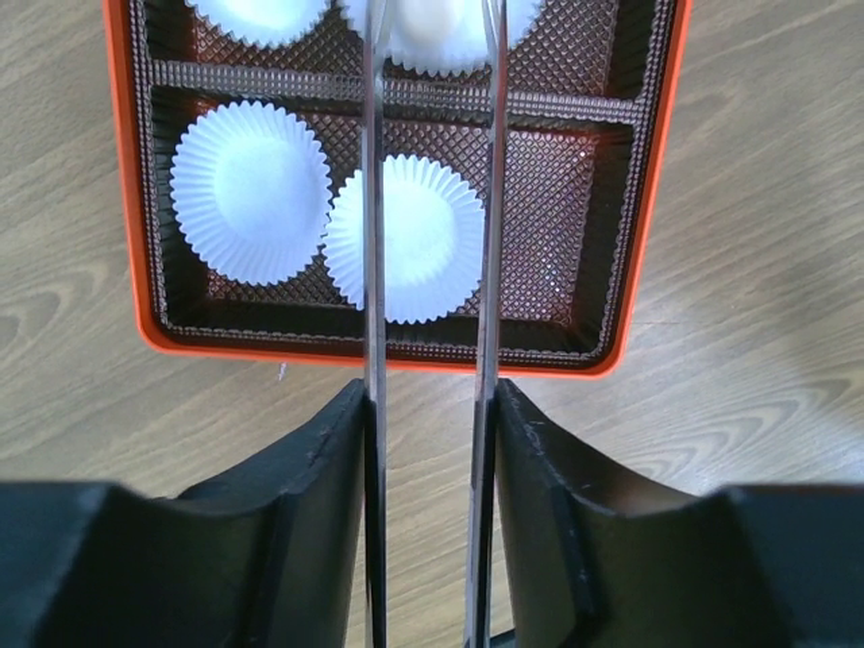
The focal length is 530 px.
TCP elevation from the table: 12.5cm
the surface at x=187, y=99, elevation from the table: 3.3cm
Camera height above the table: 26.3cm
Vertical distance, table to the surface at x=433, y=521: 0.0cm
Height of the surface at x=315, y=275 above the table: 2.1cm
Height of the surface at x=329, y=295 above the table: 1.9cm
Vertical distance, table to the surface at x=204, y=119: 3.7cm
